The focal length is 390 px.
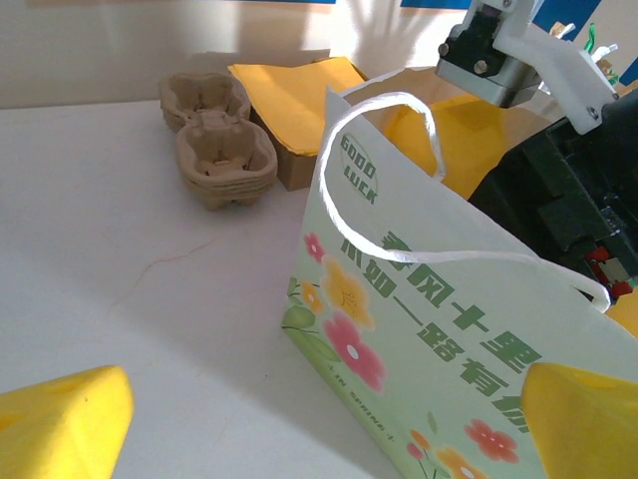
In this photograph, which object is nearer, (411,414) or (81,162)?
(411,414)

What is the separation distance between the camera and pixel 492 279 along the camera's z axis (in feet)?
0.52

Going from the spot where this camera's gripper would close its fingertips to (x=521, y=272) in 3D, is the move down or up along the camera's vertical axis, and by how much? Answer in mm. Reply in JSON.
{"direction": "up", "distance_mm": 22}

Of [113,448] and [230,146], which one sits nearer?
[113,448]

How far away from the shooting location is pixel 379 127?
24.5 centimetres

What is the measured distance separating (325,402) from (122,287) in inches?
8.80

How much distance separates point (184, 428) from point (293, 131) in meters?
0.35

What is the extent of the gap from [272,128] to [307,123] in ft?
0.17

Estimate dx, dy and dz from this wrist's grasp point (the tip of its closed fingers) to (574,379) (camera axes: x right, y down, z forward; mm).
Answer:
(51, -6, -14)

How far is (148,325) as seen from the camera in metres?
0.36

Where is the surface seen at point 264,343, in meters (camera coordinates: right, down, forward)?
(-0.052, 0.100, 0.374)

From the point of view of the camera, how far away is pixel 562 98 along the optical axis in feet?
0.50

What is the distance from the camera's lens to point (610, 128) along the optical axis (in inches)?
5.63

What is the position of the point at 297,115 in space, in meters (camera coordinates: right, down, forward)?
(-0.029, -0.166, 0.525)

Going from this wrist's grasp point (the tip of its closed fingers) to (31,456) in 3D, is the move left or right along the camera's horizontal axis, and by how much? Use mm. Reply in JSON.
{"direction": "left", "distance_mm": 49}

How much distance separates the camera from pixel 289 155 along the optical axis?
0.47 m

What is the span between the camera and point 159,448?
302mm

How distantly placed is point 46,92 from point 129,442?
1.599ft

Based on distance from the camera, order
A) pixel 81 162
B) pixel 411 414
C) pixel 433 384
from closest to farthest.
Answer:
pixel 433 384
pixel 411 414
pixel 81 162

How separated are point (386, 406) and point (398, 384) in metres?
0.04

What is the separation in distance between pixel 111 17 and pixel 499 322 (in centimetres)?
58.0

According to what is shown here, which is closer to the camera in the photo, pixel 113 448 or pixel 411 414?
pixel 113 448

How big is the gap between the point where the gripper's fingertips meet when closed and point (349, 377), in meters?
0.23

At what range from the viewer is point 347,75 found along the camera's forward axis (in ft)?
2.04

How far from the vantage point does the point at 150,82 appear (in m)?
0.58

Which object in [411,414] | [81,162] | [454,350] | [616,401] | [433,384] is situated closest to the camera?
[616,401]

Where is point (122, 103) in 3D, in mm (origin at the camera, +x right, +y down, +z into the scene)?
(-284, -195, 560)
